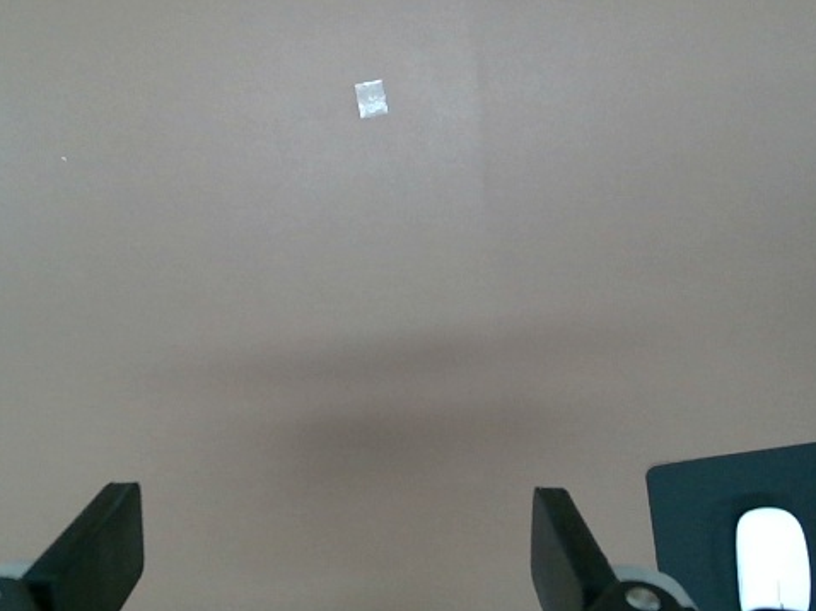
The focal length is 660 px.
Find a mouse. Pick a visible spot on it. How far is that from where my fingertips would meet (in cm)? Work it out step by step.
Where the fingertips would meet: pixel (339, 501), depth ≈ 16.4 cm
Mouse: pixel (772, 562), depth ≈ 57.0 cm
Forward = object depth - fingertip depth = 57.0 - 16.4 = 40.6 cm
Right of the fingertips ≈ 35.1 cm
Down from the fingertips ≈ 20.8 cm
Distance = √(forward² + right² + down²) = √(40.6² + 35.1² + 20.8²) = 57.6 cm
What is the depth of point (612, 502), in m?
0.590
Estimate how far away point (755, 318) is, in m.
0.572
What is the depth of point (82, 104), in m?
0.582
